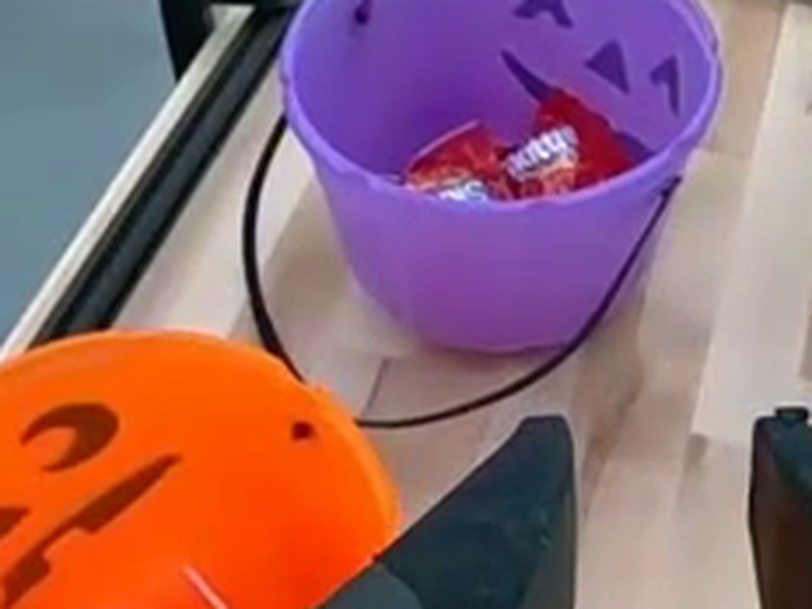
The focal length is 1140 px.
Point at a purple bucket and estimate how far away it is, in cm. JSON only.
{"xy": [488, 12], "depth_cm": 54.6}
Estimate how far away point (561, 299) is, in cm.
48.2
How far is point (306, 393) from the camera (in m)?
0.365
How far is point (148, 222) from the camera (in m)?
0.553
